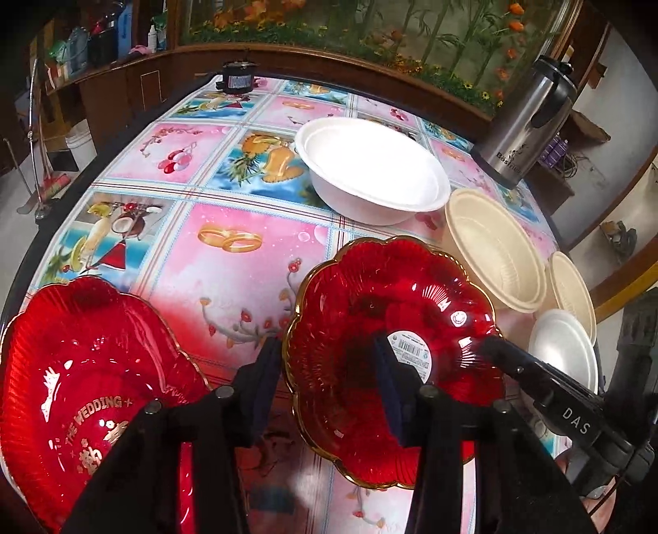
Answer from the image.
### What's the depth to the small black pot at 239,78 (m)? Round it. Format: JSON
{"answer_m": 0.31}

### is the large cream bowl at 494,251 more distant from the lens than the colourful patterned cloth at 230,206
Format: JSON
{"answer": true}

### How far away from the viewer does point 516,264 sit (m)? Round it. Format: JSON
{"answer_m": 0.24}

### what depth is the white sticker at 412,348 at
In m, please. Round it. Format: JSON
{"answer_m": 0.17}

